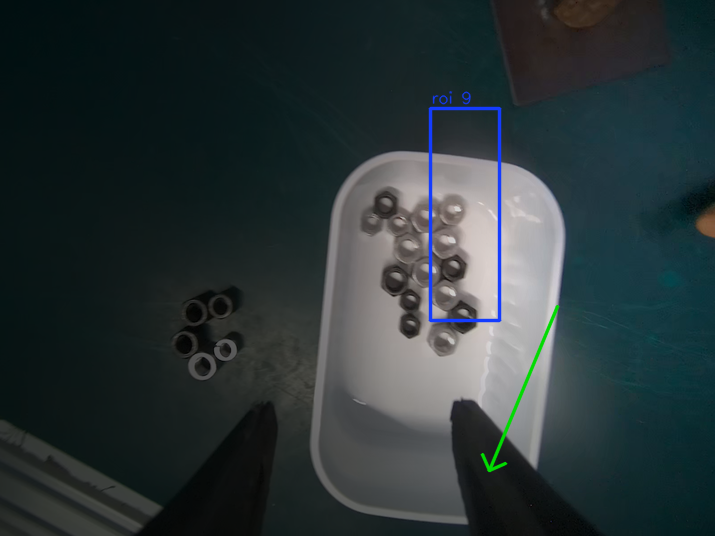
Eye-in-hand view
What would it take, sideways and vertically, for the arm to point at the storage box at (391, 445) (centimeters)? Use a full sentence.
The end effector points straight at the storage box at (391, 445) after shifting 3.2 cm right and 17.4 cm down.

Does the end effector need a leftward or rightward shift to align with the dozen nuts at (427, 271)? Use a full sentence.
With the gripper as reference, the dozen nuts at (427, 271) sits to the right.

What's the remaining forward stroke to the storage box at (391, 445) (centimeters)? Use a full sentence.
The approach-axis offset between the TCP and the storage box at (391, 445) is 11.2 cm.

